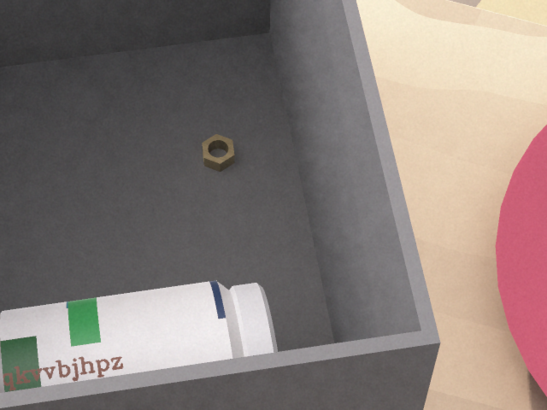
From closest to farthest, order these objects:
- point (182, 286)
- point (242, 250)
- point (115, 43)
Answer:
1. point (182, 286)
2. point (242, 250)
3. point (115, 43)

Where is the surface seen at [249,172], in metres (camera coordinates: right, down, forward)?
(-0.012, -0.017, 0.810)

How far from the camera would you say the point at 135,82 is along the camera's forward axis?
2.750ft

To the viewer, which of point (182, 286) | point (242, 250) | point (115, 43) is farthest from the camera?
point (115, 43)

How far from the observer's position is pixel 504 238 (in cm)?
77.1

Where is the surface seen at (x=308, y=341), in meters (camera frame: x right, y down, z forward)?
(0.017, 0.067, 0.762)

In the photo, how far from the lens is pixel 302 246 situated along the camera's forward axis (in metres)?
0.789

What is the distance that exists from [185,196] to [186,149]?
0.094 ft

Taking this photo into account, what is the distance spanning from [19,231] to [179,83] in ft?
0.398

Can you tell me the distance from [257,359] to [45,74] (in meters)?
0.362

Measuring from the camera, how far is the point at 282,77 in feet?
2.709

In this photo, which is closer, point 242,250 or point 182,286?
point 182,286

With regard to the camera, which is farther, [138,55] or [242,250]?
[138,55]

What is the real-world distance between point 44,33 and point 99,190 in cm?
9.1

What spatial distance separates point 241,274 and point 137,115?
0.363 ft

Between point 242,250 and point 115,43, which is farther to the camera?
point 115,43

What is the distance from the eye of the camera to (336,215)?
2.276ft

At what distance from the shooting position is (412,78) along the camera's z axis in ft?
2.776

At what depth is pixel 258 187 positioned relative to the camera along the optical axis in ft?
2.645

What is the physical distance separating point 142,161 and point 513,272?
201mm

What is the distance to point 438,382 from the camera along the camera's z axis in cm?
75.6

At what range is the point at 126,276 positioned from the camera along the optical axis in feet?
2.555

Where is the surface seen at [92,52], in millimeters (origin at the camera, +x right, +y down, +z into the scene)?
(-98, -83, 844)
